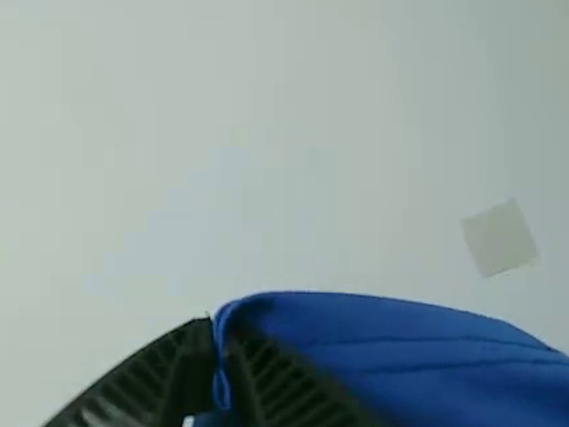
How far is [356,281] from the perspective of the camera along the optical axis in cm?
48.6

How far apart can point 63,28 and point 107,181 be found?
0.443 feet

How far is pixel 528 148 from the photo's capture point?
498 millimetres

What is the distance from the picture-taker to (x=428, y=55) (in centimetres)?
50.2

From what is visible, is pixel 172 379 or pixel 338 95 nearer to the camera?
pixel 172 379

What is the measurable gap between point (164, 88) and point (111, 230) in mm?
126

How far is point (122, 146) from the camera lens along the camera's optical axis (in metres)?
0.492

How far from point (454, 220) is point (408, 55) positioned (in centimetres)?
13.9

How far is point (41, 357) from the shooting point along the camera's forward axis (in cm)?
47.8

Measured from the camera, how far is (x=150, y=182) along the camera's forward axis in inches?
19.30

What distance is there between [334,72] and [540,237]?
8.35 inches

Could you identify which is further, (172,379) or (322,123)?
(322,123)

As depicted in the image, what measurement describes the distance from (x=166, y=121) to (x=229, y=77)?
0.207 ft

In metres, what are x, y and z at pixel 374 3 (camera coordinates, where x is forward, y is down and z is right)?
(0.504, -0.172, 0.073)

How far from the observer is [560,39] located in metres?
0.504

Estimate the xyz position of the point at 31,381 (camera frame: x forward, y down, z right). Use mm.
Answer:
(477, 137, -207)

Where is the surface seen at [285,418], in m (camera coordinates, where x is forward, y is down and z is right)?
(0.099, 0.034, 0.000)

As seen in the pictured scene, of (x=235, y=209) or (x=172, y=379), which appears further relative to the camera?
(x=235, y=209)

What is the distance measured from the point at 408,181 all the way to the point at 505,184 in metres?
0.077

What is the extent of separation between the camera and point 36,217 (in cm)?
48.7

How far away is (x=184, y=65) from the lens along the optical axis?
0.499m
